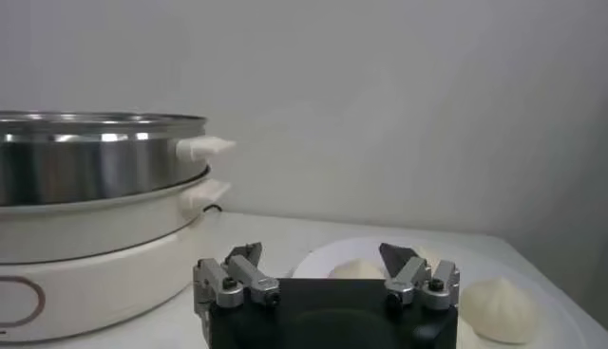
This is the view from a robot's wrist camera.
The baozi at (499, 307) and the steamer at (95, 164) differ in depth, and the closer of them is the steamer.
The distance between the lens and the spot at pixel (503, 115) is 59 centimeters.
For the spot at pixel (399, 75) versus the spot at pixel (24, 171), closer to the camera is the spot at pixel (24, 171).
